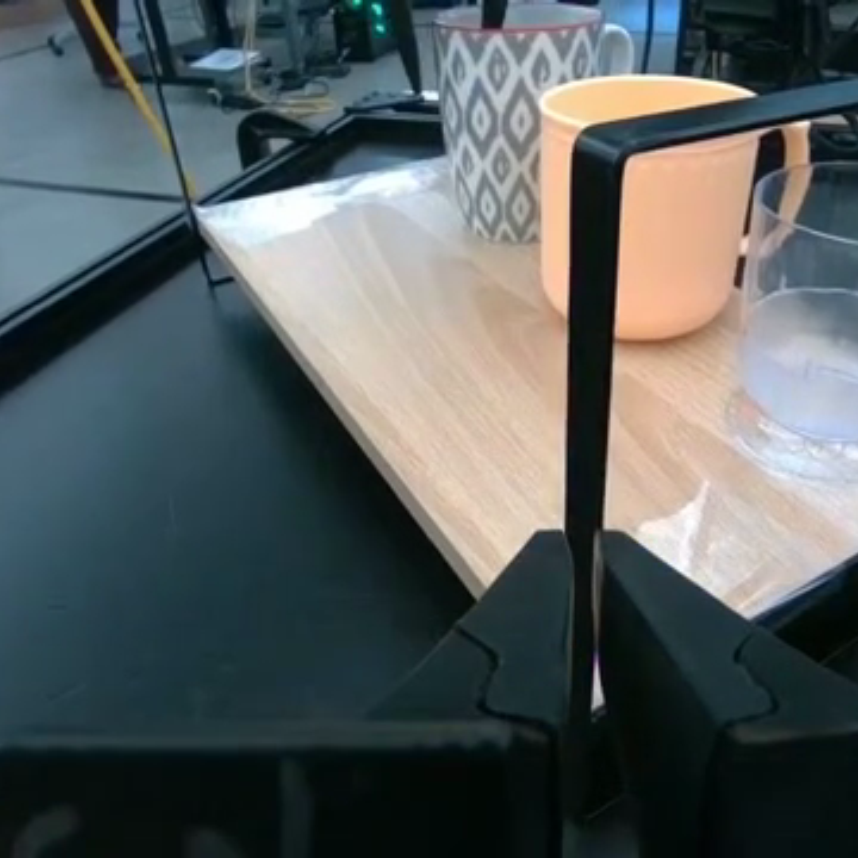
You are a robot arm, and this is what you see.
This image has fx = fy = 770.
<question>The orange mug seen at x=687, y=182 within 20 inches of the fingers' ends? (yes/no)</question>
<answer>yes</answer>
